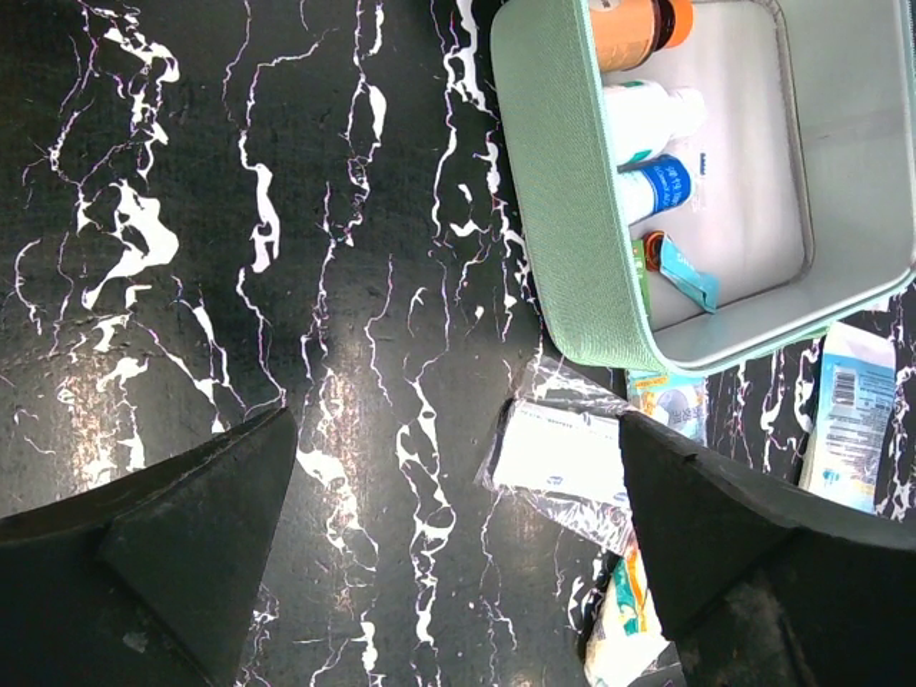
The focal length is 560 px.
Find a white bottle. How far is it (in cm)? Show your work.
Position in the image: (650, 115)
Opposite edges: (651, 82), (663, 150)
Apparent size = sqrt((663 - 651)**2 + (150 - 82)**2) = 69 px
Physical size ~ 3.7 cm
Distance = focal length * physical size / apparent size = 560 * 3.7 / 69 = 30.0 cm
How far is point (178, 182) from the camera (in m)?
0.256
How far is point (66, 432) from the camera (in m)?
0.243
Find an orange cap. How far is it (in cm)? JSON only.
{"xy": [676, 42], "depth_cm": 32.7}
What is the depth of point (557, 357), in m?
0.347
